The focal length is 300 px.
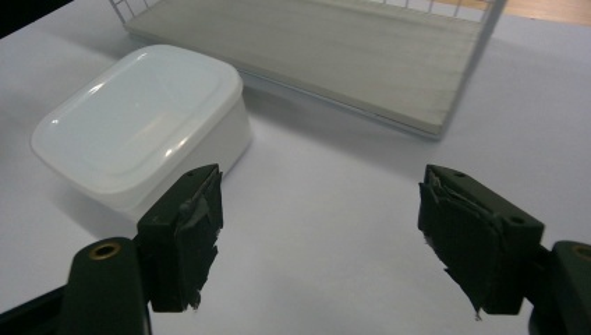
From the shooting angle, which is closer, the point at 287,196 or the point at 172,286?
the point at 172,286

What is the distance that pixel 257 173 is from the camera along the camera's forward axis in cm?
24.0

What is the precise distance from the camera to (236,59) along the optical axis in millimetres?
307

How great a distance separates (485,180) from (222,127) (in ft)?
0.62

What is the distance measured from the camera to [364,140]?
248 mm

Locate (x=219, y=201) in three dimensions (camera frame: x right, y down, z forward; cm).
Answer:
(-2.4, 1.1, 9.6)

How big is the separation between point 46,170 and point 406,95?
0.32 meters

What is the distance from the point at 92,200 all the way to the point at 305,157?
6.90 inches

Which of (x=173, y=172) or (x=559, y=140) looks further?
(x=559, y=140)

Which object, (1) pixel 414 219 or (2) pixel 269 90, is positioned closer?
(1) pixel 414 219

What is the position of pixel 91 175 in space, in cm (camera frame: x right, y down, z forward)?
(-11.8, 0.5, 17.4)

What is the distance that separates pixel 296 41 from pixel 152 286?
0.29 m

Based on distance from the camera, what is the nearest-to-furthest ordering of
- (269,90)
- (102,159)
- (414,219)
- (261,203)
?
(102,159) → (414,219) → (261,203) → (269,90)

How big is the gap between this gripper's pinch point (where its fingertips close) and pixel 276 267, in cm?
10.4

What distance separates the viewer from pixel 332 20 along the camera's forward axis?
12.99 inches

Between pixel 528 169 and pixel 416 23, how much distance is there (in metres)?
0.18

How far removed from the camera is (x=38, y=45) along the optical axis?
0.40m

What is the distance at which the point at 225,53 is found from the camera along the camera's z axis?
0.32 m

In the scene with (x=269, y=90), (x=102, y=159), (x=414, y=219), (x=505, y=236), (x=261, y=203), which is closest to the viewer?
(x=505, y=236)

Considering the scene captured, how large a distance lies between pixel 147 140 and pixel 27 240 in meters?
0.14

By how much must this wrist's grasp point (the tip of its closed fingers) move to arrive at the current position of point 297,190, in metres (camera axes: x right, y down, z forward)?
(-0.007, 0.011, 0.115)

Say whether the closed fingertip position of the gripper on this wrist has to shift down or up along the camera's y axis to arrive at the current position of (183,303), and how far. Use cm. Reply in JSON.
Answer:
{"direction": "down", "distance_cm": 2.5}

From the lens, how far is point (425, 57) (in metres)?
0.28

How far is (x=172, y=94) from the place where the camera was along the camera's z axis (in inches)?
8.22

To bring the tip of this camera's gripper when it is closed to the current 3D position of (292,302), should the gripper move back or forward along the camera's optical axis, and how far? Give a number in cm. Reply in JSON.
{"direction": "forward", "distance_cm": 7.0}

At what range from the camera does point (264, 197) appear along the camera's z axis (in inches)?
8.94

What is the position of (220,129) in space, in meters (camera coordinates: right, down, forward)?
(-0.051, -0.026, 0.209)
